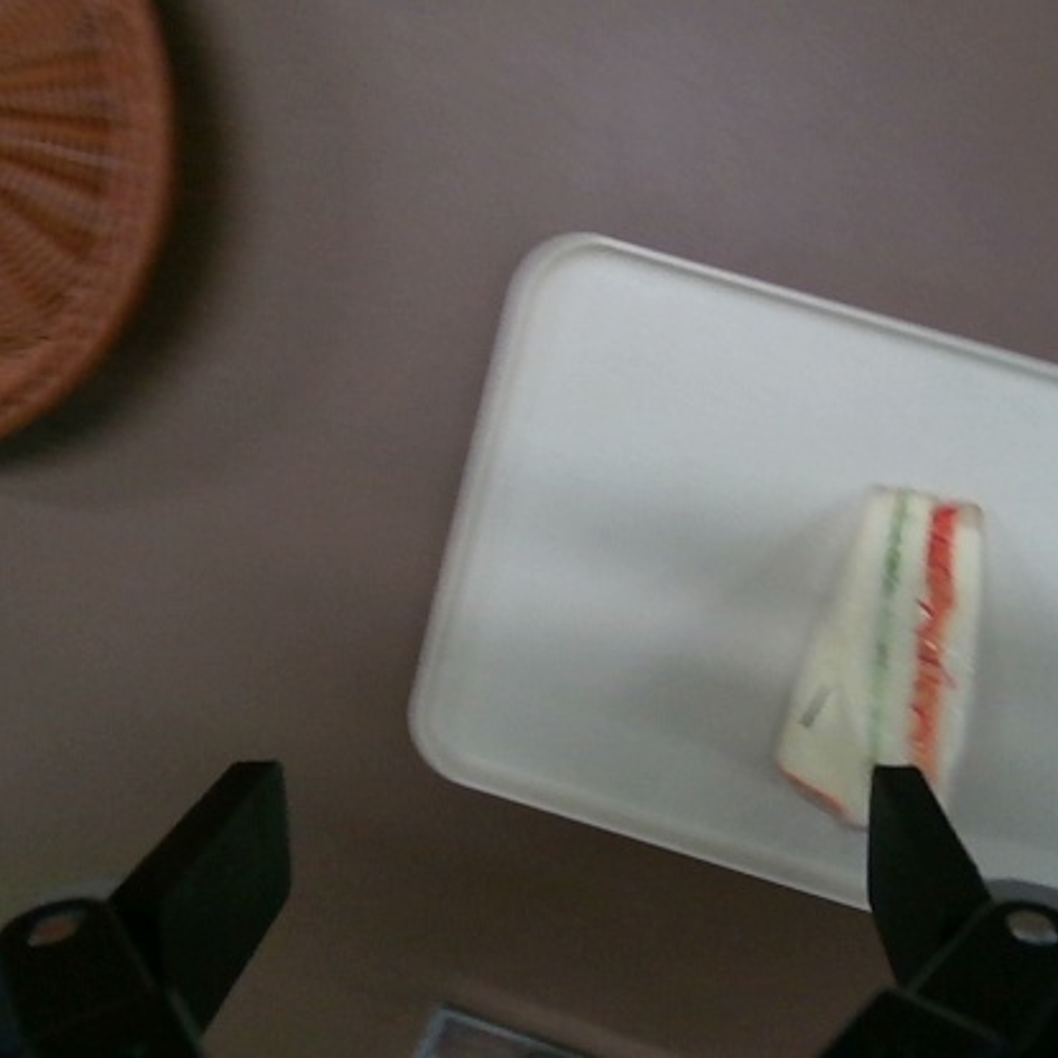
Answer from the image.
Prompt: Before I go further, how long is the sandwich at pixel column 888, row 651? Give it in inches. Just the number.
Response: 6

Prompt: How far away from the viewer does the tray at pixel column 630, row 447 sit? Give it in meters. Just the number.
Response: 0.44

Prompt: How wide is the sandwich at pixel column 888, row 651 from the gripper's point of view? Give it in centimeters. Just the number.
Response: 7

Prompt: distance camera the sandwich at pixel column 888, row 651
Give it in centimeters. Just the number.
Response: 40

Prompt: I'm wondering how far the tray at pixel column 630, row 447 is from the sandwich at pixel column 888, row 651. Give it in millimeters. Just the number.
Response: 140

